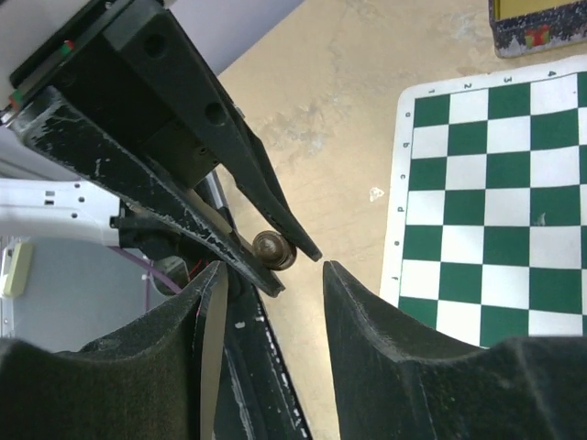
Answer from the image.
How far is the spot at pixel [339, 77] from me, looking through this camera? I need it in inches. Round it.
About 20 inches.
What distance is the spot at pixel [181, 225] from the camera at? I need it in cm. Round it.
About 17 centimetres.
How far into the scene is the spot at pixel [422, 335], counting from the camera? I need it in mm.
About 79 millimetres.
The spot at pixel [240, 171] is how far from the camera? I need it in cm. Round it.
About 17 centimetres.
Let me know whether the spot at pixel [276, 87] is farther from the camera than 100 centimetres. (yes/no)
No.
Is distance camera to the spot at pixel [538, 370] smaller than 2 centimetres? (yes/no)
No.
